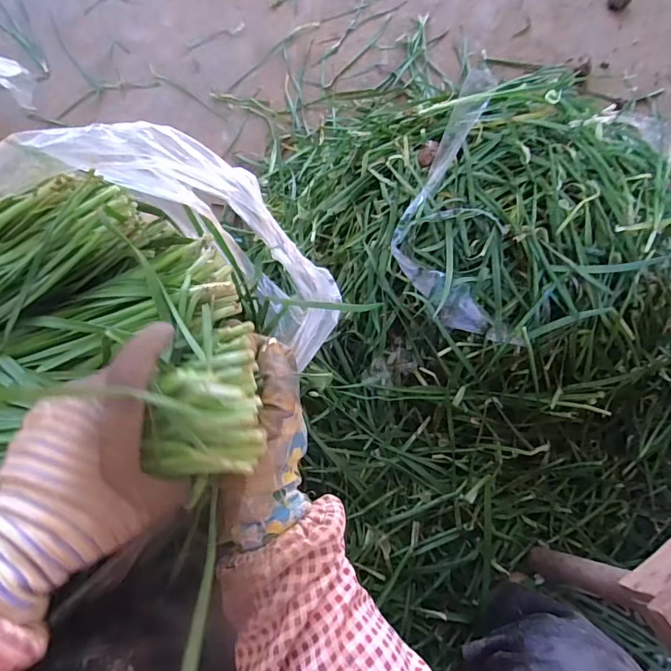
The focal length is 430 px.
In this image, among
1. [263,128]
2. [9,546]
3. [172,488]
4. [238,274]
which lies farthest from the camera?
[263,128]

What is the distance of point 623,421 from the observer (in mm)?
660

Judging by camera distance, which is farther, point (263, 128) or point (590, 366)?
point (263, 128)

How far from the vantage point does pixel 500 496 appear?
0.633 metres

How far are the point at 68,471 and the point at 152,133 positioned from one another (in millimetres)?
252

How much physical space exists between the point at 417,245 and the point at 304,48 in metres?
0.693

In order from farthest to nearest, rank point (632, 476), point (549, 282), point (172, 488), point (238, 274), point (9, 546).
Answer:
point (632, 476)
point (549, 282)
point (238, 274)
point (172, 488)
point (9, 546)

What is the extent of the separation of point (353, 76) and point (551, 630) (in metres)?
1.032

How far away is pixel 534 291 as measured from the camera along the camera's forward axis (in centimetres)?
52.8

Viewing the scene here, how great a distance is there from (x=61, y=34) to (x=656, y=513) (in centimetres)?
150.7

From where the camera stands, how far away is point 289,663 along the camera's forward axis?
0.890ft

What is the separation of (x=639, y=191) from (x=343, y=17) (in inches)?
32.06

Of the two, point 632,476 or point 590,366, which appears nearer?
point 590,366

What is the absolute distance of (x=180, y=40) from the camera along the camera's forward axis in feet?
3.225

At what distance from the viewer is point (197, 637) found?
0.256 metres

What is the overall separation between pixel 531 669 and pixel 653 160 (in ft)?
1.912

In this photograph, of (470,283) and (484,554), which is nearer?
(470,283)

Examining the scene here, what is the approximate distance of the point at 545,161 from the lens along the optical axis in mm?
536

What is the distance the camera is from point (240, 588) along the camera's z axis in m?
0.281

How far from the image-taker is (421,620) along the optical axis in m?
0.602

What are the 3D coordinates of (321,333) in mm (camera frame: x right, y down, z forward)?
(-14, -2, 440)

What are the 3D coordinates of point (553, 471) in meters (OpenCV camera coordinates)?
(0.330, 0.205, 0.655)

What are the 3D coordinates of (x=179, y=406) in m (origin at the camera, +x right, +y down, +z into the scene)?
(-0.095, 0.043, 0.264)
